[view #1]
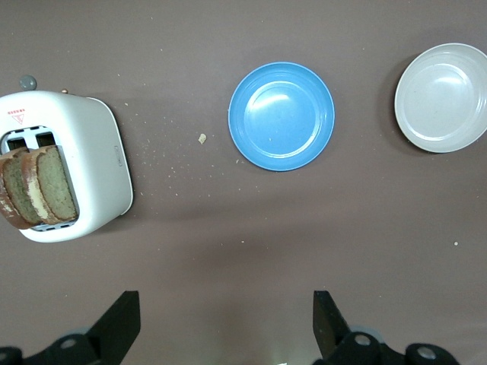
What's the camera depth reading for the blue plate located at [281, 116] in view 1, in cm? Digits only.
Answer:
56.4
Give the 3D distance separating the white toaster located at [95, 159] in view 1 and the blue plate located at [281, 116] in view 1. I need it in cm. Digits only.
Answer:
33.4
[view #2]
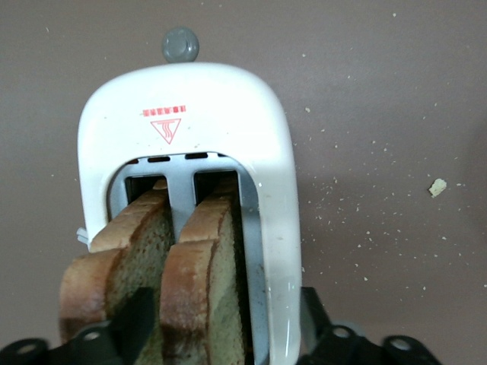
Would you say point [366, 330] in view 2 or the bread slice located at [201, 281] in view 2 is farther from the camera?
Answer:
point [366, 330] in view 2
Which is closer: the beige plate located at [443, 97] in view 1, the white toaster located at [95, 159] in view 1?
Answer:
white toaster
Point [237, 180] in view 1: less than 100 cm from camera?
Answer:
yes
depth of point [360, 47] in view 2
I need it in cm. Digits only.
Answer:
29.4
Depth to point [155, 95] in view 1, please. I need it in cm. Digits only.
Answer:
56.1
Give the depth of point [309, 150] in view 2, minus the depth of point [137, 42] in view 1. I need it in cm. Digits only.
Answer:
-22.9
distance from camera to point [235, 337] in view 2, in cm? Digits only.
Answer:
16.0
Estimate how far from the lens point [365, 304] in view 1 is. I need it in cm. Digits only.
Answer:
64.6
